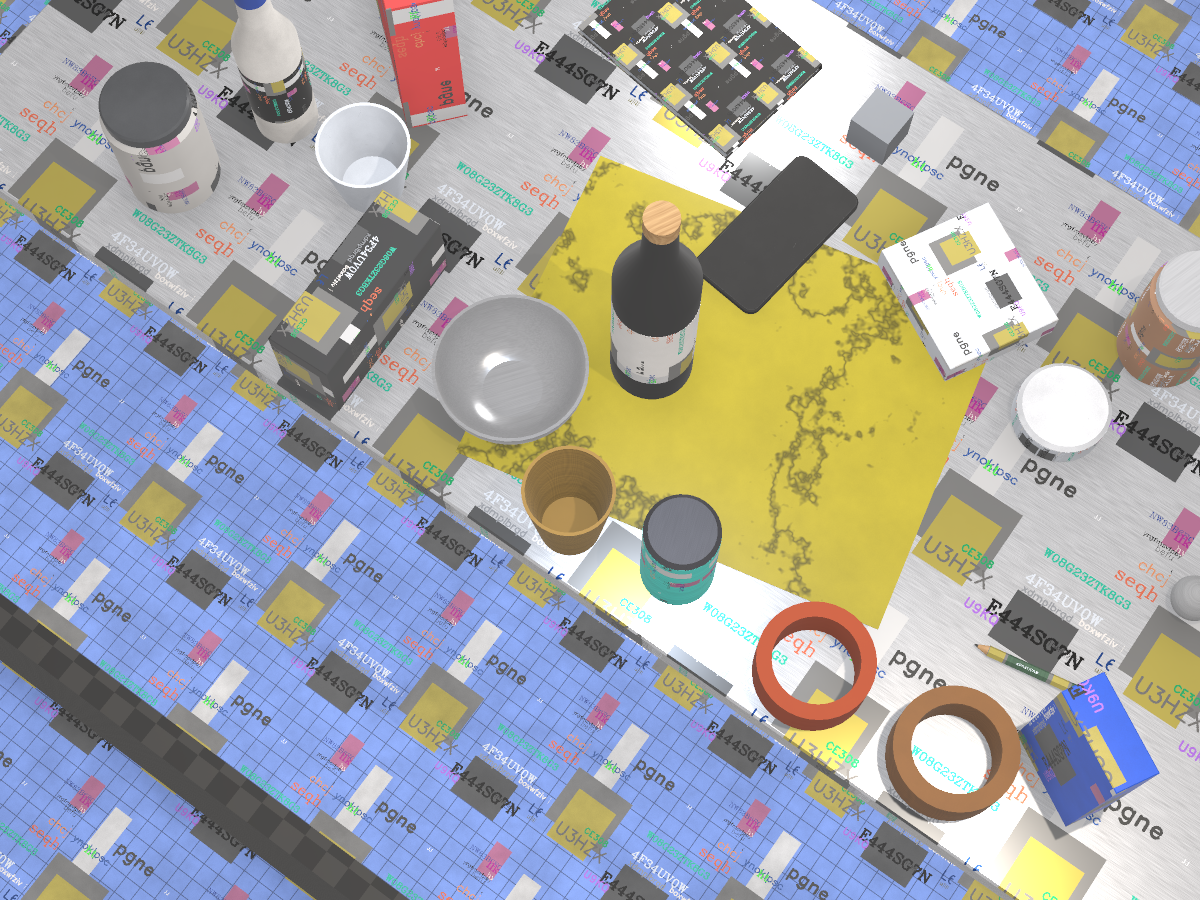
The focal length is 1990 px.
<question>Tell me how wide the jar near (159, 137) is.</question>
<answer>Approx. 0.08m.</answer>
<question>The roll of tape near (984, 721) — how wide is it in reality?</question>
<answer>Approx. 0.11m.</answer>
